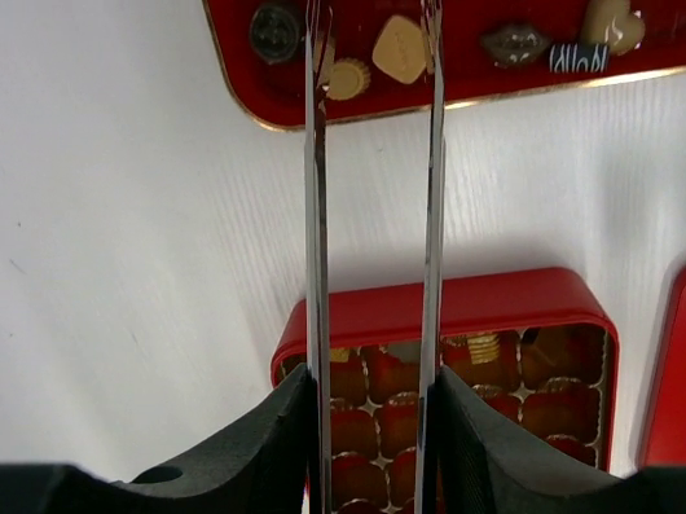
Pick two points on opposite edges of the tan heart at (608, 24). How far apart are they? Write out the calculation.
Actual span: about 2.7 cm
Endpoints: (586, 19), (644, 32)
Span in the image = sqrt((644 - 586)^2 + (32 - 19)^2) = 59 px
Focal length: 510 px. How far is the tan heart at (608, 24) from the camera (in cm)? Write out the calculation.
Depth = focal length * actual span / span in the image = 510 * 2.7 / 59 = 23.3 cm
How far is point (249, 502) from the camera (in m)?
0.066
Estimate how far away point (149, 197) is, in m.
0.287
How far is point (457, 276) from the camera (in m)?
0.302
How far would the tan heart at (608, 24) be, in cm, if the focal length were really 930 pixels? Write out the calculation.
Depth = focal length * actual span / span in the image = 930 * 2.7 / 59 = 42.6 cm
